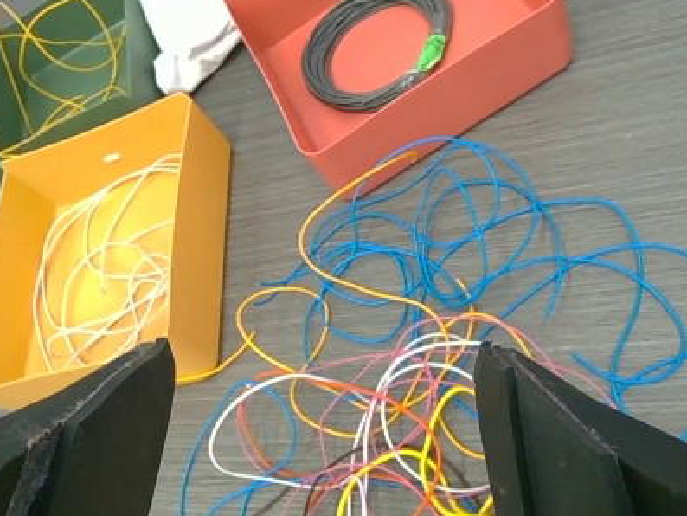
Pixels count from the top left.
Question: Camera distance of the spot at (236, 497) in inches?
Answer: 15.6

Question: Camera distance of the spot at (634, 404) in inches?
Answer: 13.0

Question: Camera distance of the spot at (255, 406) in inches?
Answer: 16.6

Question: Camera distance of the spot at (414, 125) in inches?
Answer: 16.7

Question: Camera distance of the spot at (9, 210) in inches?
Answer: 21.2

Question: Camera distance of the spot at (187, 296) in inches?
Answer: 16.8

